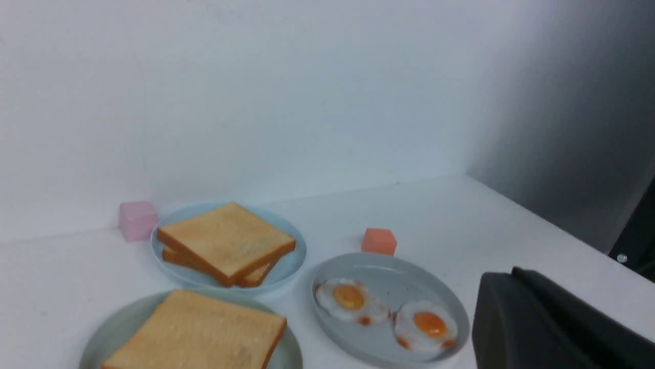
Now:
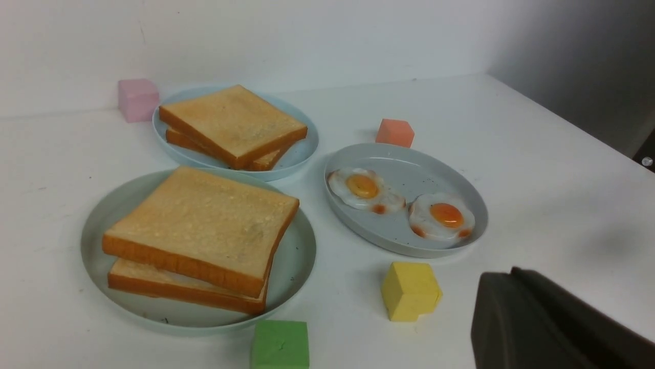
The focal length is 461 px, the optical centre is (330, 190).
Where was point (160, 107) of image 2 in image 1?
[158, 229]
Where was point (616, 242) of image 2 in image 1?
hidden
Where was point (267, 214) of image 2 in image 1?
[256, 336]
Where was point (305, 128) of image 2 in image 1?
[293, 241]
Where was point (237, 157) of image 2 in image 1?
[229, 275]
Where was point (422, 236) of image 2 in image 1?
[407, 347]
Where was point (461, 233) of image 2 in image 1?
[445, 343]
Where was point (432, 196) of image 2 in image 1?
[416, 304]
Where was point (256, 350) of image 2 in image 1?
out of view
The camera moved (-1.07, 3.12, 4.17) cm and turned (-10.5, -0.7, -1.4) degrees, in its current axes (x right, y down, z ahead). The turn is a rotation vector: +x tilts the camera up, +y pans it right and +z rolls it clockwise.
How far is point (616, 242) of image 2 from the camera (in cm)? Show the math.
Same point in image 1: hidden, so can't triangulate
Depth ≈ 59.9 cm
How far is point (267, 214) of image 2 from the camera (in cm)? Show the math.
Same point in image 1: (256, 336)
Lens distortion: small
Corrected for the turn = (256, 336) rotated by (10.5, 0.7, 1.4) degrees = (262, 245)
Disparity in y = 245 - 214 = 31 px
Pixels from centre = 245 - 190 = 55 px
Depth = (focal length · move down - pixels from centre · move ahead) / disparity = (461 · 3.12 - 55 · 4.17) / 31 = (1438.32 - 229.35) / 31 = 1208.97 / 31 = 39.0 cm
